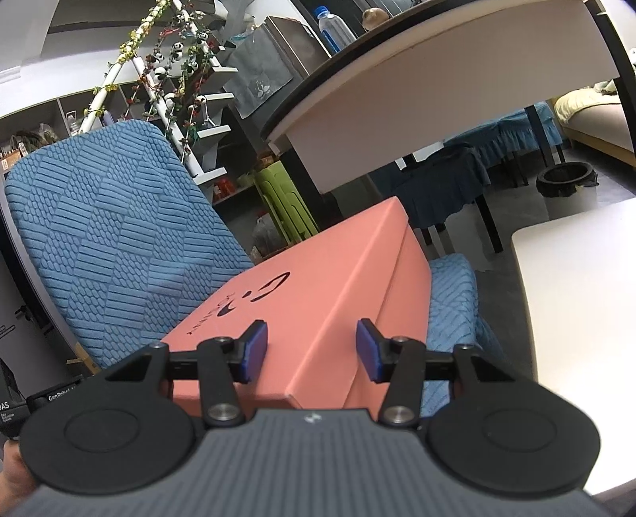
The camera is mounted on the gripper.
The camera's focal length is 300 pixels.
[request] I need to know: is the blue seat cushion at (x=453, y=294) over 0.13m from the camera?
[reply] yes
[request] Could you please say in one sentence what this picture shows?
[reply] A gripper with dark jaws is in front of a pink box with a simple face drawn on it, resting on a chair with a blue quilted cover in a tilted view of a room.
[request] Find out if the surface at (x=89, y=167) is farther than 0.9m from the camera
[reply] no
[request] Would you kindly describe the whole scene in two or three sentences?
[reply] The view is tilted, with a pink box on a blue-covered chair just beyond a black and grey gripper. Tables with pale tops stand to the right, along with more blue-covered seating, a bin and part of a bed in the background. At the upper left, a white ladder is decorated with green vines and small panda figures, near some shelves.
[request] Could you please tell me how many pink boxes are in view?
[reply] One pink box.
[request] Estimate the distance that separates the surface at (x=481, y=82) and the blue seat cushion at (x=453, y=294).
[reply] 0.327m
